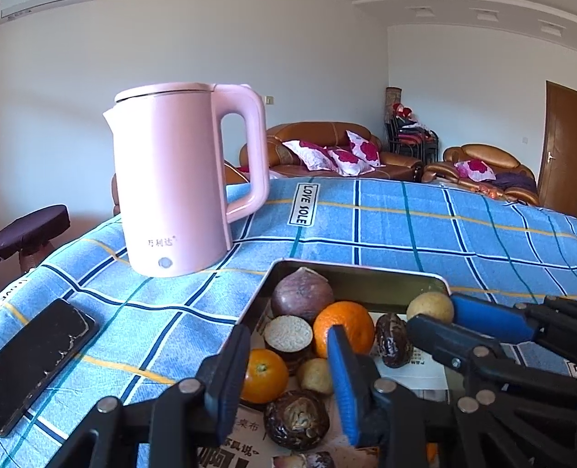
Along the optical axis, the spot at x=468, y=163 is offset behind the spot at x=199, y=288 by 100.8 inches.
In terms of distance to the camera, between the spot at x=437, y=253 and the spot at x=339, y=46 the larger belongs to the spot at x=339, y=46.
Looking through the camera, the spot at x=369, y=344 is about 6.9 inches away.
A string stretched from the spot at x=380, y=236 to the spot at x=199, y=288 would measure 9.3 inches.
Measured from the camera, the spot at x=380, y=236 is 14.1 inches away.
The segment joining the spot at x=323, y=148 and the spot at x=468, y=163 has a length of 75.4 inches.
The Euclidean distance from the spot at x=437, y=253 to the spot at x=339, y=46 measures 144.6 inches.
